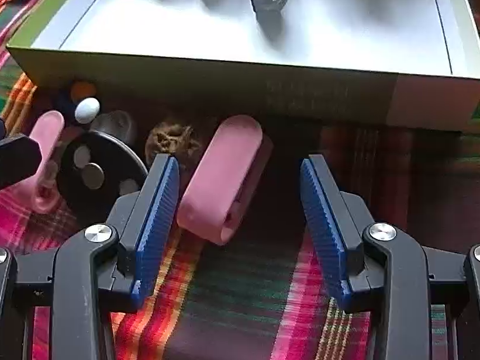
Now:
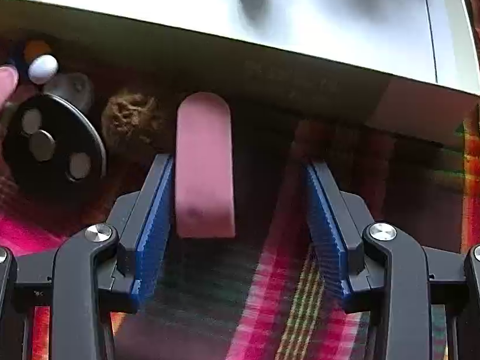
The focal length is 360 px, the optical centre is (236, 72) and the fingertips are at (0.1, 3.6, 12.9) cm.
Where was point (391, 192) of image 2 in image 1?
[414, 184]
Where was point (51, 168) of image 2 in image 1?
[103, 195]
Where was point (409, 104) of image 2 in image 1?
[420, 98]
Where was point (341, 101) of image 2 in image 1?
[357, 105]
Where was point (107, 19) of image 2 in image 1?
[140, 59]
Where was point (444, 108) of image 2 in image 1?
[455, 98]
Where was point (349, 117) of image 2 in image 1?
[368, 119]
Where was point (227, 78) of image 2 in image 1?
[252, 99]
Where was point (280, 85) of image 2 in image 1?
[301, 98]
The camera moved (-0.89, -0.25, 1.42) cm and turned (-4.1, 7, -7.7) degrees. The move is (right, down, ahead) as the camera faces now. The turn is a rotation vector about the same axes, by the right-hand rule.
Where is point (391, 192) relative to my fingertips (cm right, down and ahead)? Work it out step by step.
In image 1: (414, 184)
Lens distortion: too large to triangulate
Depth: about 12.2 cm
Right of the camera: about 5.9 cm
Down from the camera: about 4.5 cm
From the fingertips = (right, down, depth) - fingertips = (5.9, 4.5, 12.2) - (0.1, 3.6, 12.9) = (5.8, 0.9, -0.7) cm
Between the fingers? no
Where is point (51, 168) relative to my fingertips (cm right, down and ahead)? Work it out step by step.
In image 1: (103, 195)
Lens distortion: significant, but it mostly cancels in the depth
Corrected for the turn = (103, 195) rotated by (4.1, -7, 7.7) degrees = (39, 151)
Shift in y = 151 - 168 = -17 px
Pixels from centre = 151 - 72 = 79 px
Depth = (focal length * move down - pixels from centre * move ahead) / shift = (360 * (-0.25) - 79 * 1.42) / (-17) = (-90 - 112.18) / (-17) = -202.18 / (-17) = 11.9 cm
Right of the camera: about -6.9 cm
Down from the camera: about 3.6 cm
From the fingertips = (right, down, depth) - fingertips = (-6.9, 3.6, 11.9) - (0.1, 3.6, 12.9) = (-7.0, 0.0, -1.0) cm
Between the fingers? no
